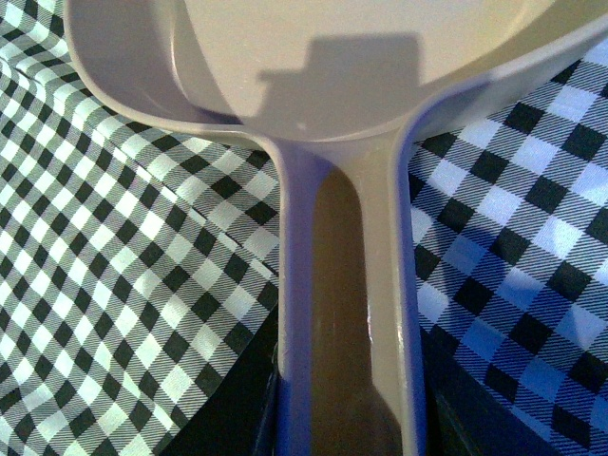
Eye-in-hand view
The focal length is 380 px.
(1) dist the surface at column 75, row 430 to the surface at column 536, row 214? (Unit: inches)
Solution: 8.4 in.
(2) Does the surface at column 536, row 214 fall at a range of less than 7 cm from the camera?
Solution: No.
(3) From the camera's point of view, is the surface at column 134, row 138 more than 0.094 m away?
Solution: Yes.
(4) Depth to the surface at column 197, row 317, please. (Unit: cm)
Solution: 15.8 cm.
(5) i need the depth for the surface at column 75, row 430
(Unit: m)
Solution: 0.172 m.
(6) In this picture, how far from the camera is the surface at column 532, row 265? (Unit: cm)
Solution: 12.6 cm.
